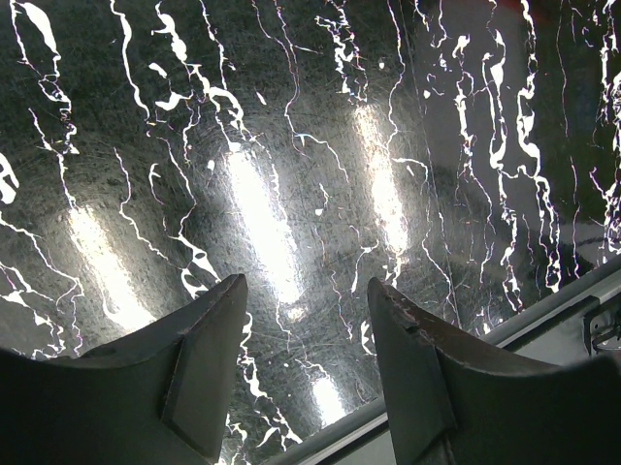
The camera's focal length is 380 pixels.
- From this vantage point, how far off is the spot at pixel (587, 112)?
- around 394 millimetres
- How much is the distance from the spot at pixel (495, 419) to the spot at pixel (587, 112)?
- around 458 millimetres
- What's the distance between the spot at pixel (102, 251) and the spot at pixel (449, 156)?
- around 291 millimetres
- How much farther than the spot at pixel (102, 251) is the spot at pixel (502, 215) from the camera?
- around 127 millimetres
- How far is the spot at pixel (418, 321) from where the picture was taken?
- around 97 millimetres
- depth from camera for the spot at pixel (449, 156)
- around 340 millimetres
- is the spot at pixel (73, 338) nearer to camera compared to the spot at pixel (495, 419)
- no
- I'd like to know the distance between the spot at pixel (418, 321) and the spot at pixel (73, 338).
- around 252 millimetres
